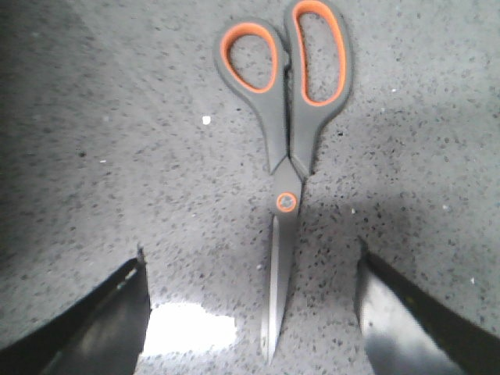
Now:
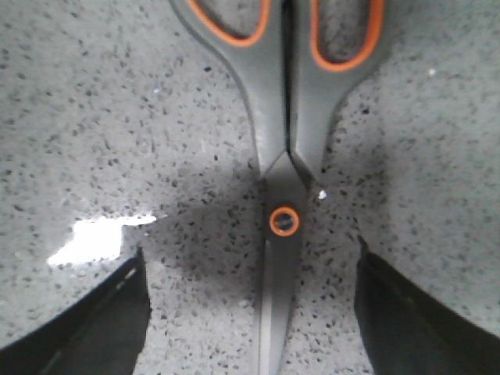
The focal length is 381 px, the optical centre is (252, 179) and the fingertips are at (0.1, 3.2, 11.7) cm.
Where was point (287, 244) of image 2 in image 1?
[289, 219]
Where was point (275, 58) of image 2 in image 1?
[280, 100]
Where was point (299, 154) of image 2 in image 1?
[296, 157]
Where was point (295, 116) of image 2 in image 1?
[293, 135]
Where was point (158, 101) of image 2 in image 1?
[207, 129]
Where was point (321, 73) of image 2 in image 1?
[308, 107]
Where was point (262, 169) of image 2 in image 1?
[271, 167]
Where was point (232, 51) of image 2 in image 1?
[253, 96]
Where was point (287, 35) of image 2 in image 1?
[288, 89]
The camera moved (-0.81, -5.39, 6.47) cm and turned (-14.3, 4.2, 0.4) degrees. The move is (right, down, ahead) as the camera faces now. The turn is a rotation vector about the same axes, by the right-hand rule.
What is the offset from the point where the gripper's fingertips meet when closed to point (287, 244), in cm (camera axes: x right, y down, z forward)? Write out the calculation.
Match in image 1: (289, 219)
Lens distortion: small
With the camera's turn undone = (289, 219) rotated by (14.3, -4.2, -0.4) degrees = (261, 123)
Parallax in y = 123 - 244 = -121 px
Pixels from centre = 123 - 179 = -56 px
Depth = (focal length · move down - pixels from centre · move ahead) / parallax = (381 · (-5.39) - (-56) · 6.47) / (-121) = (-2053.59 - (-362.32)) / (-121) = -1691.27 / (-121) = 14.0 cm
Right of the camera = (x - centre x) · depth / focal length = (287 - 252) · 14.0 / 381 = 1.3 cm
Down from the camera = (y - centre y) · depth / focal length = (244 - 179) · 14.0 / 381 = 2.4 cm
From the fingertips = (right, down, depth) - fingertips = (1.3, 2.4, 14.0) - (0.1, 3.2, 11.7) = (1.2, -0.8, 2.3) cm
Between the fingers? no
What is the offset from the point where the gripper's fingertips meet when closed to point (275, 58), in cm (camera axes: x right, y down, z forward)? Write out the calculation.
Match in image 1: (280, 100)
Lens distortion: small
With the camera's turn undone = (280, 100) rotated by (14.3, -4.2, -0.4) degrees = (252, -7)
Parallax in y = -7 - 58 = -65 px
Pixels from centre = -7 - 179 = -186 px
Depth = (focal length · move down - pixels from centre · move ahead) / parallax = (381 · (-5.39) - (-186) · 6.47) / (-65) = (-2053.59 - (-1203.42)) / (-65) = -850.17 / (-65) = 13.1 cm
Right of the camera = (x - centre x) · depth / focal length = (275 - 252) · 13.1 / 381 = 0.8 cm
Down from the camera = (y - centre y) · depth / focal length = (58 - 179) · 13.1 / 381 = -4.2 cm
From the fingertips = (right, down, depth) - fingertips = (0.8, -4.2, 13.1) - (0.1, 3.2, 11.7) = (0.7, -7.4, 1.4) cm
Between the fingers? no
